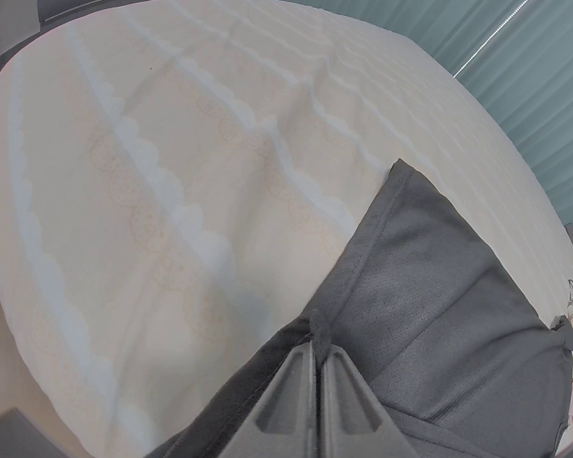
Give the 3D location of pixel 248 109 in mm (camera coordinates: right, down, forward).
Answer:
(-31, -92, 157)

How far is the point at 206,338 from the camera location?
8.8cm

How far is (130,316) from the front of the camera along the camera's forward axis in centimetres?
8.2

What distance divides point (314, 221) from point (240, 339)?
79mm

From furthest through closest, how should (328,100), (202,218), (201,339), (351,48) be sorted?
(351,48), (328,100), (202,218), (201,339)

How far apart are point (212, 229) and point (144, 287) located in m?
0.04

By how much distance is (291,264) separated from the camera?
0.383 feet

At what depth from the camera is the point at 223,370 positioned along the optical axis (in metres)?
0.08

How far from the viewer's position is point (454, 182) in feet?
0.72

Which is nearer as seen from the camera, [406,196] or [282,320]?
[282,320]

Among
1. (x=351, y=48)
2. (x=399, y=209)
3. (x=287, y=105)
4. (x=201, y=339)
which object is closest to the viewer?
(x=201, y=339)

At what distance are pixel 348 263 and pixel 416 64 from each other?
705 mm

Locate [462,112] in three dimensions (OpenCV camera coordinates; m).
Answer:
(0.440, -0.310, 0.412)

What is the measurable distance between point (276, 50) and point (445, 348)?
0.34 meters

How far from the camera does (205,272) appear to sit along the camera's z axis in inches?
3.97

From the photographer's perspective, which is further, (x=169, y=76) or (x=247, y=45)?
(x=247, y=45)

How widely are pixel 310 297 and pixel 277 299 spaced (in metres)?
0.02

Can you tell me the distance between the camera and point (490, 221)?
8.53 inches

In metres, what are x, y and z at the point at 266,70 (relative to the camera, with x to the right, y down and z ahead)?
(-0.024, -0.158, 0.192)

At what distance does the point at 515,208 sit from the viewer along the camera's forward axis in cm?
28.5

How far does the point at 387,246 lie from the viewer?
0.13m

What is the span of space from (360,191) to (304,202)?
4.9 cm
